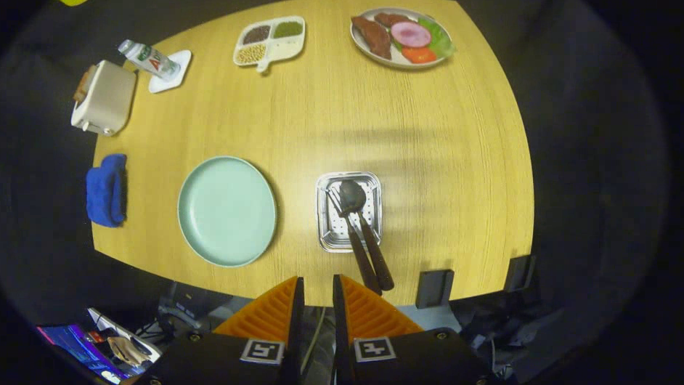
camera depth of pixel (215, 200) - 380 mm
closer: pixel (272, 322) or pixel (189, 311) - Pixel (272, 322)
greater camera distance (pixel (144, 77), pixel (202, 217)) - Pixel (144, 77)
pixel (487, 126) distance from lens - 342 mm
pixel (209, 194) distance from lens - 381 mm
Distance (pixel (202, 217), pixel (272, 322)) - 367 mm
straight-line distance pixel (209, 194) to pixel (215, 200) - 19 mm
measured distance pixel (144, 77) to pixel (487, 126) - 880 mm
